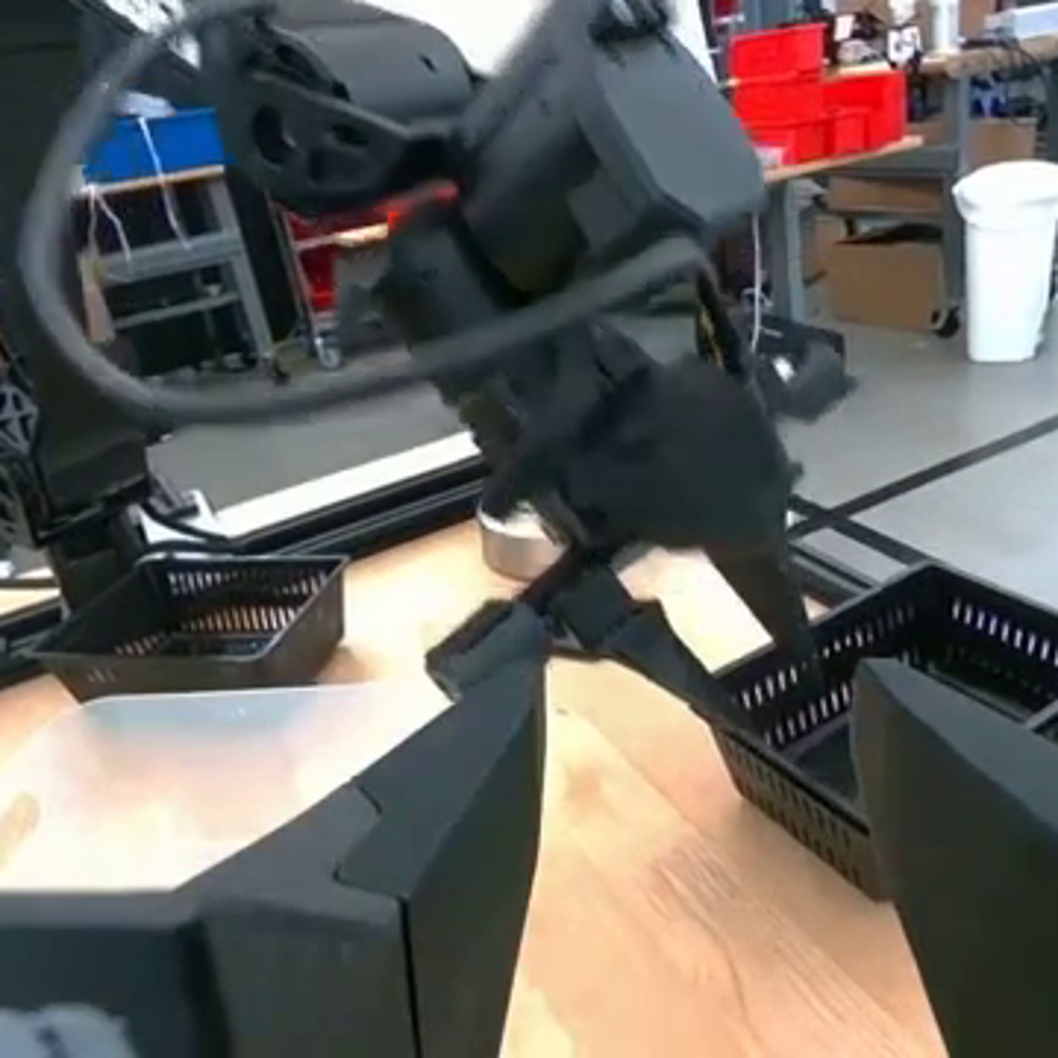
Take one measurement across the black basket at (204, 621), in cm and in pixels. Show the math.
Physical size ≈ 17.4 cm
Edge pixels: (55, 633), (342, 612)
Size in the image = √((342 - 55)² + (633 - 612)²) = 288 px
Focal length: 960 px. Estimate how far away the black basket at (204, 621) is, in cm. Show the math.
Distance = focal length · physical size / size in the image = 960 · 17.4 / 288 = 58.0 cm
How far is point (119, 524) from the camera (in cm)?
60.8
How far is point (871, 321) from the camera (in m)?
3.592
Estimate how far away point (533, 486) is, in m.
0.310
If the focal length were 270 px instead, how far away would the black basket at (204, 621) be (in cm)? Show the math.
Distance = focal length · physical size / size in the image = 270 · 17.4 / 288 = 16.3 cm
